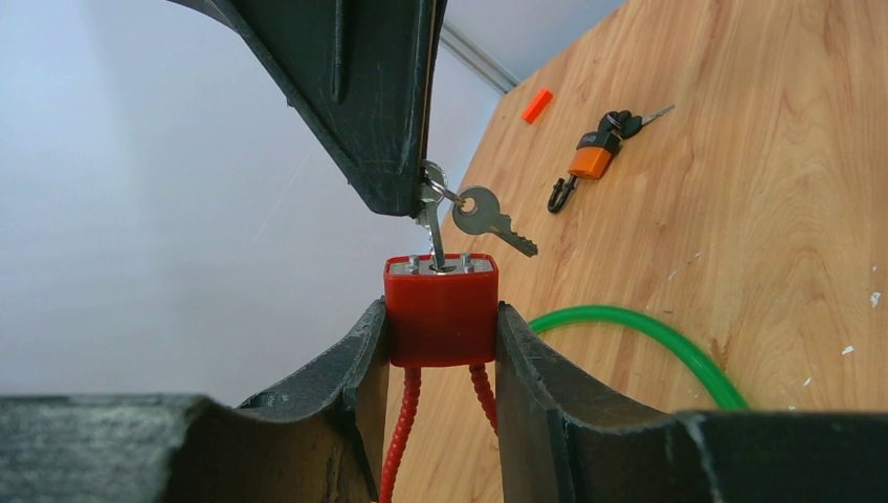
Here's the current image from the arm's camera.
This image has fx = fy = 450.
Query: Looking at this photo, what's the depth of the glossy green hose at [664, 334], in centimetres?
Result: 26.9 cm.
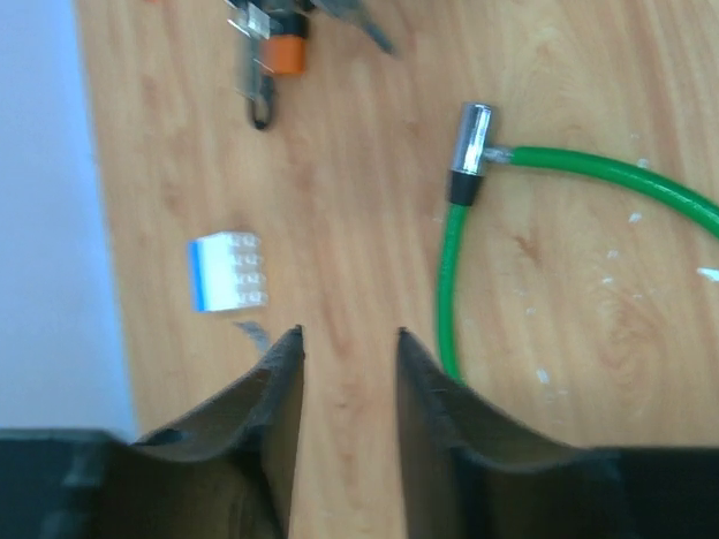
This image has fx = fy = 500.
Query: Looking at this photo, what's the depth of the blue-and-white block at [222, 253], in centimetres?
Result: 41.6 cm.
